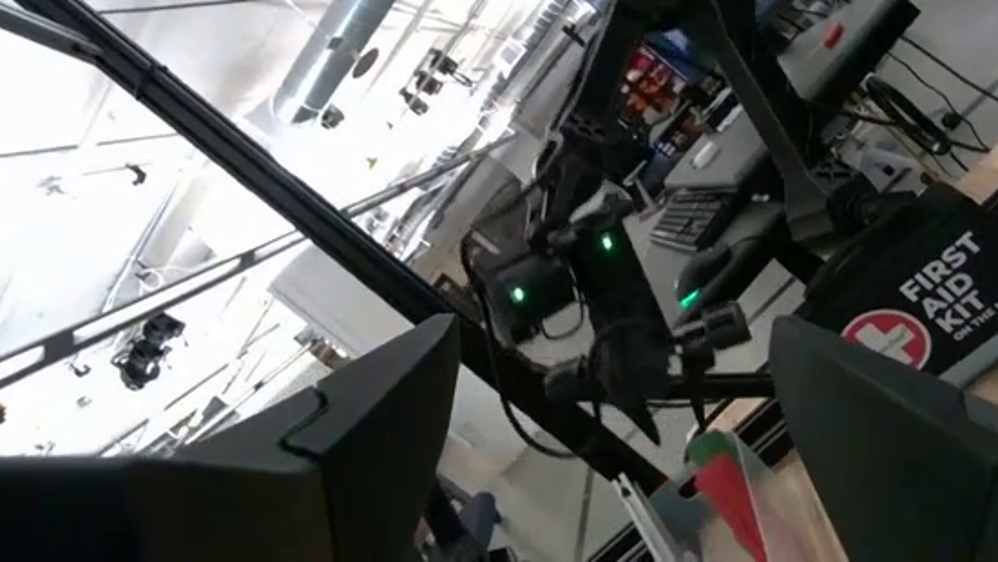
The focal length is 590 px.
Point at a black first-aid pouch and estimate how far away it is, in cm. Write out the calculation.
Pixel: (935, 289)
Opposite edges: (866, 232), (996, 361)
Apparent size = sqrt((996 - 866)^2 + (361 - 232)^2) = 183 px
True size: about 13.8 cm
Depth = focal length * true size / apparent size = 590 * 13.8 / 183 = 44.5 cm
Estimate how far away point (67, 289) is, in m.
3.42
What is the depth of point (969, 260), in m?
0.43
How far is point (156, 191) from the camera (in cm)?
359.4
